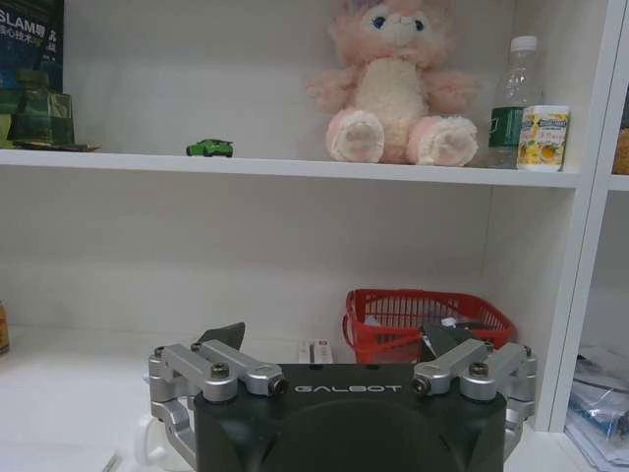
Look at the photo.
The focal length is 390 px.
The distance from the camera to the tiny green toy car seen at x=209, y=149 comes out to 50.5 cm.
The camera depth at the spot at pixel x=94, y=442 is 47.5 cm.
From the camera's viewpoint, the farther of the spot at pixel x=138, y=144 and the spot at pixel x=591, y=254 is the spot at pixel x=138, y=144.
Of the spot at pixel x=566, y=262 and the spot at pixel x=225, y=21, the one in front from the camera's view is the spot at pixel x=566, y=262.
The real-world distance between the spot at pixel x=138, y=144 and the spot at pixel x=573, y=271 is approximately 71.5 cm.
The estimated distance from the spot at pixel x=225, y=21 to the tiny green toy car seen at x=209, y=149 is 29.7 cm.
